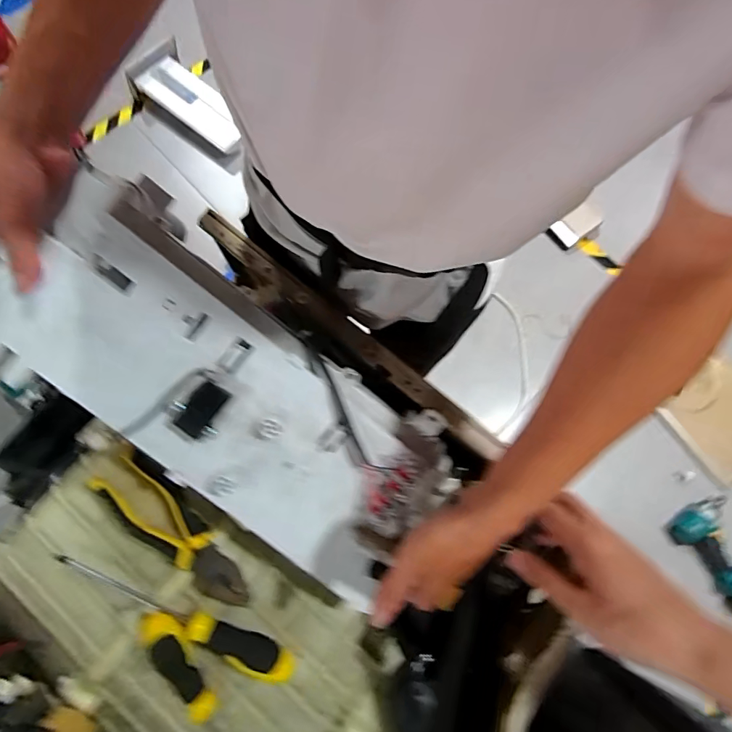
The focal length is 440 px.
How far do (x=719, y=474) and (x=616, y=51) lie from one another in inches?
56.34

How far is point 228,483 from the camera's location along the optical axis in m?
0.384

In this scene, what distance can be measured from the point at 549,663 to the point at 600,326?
28.5 centimetres

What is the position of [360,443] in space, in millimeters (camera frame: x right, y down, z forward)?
(-6, 69, 397)

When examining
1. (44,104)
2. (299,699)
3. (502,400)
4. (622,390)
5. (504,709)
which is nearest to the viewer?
(622,390)

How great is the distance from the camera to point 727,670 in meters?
0.265

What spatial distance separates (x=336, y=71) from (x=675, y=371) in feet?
0.810

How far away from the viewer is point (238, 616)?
433mm

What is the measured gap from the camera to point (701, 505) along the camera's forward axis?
1177 millimetres

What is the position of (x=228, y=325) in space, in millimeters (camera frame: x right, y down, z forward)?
(-120, -36, 376)

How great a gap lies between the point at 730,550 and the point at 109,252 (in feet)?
5.172

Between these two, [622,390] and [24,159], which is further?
[24,159]

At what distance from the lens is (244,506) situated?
391 millimetres

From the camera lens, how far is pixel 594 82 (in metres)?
0.178

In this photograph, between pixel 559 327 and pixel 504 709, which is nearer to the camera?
pixel 504 709

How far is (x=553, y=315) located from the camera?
4.569ft

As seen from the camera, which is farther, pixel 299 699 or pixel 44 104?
pixel 299 699

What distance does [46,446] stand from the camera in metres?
0.496

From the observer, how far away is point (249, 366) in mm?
381

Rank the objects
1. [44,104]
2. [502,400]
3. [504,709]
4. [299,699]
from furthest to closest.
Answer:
[502,400] → [299,699] → [504,709] → [44,104]

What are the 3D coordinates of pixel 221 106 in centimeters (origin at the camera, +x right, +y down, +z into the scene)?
(-47.7, -85.8, 140.7)

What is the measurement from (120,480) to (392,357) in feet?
1.003

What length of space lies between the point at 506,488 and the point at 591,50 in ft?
0.802
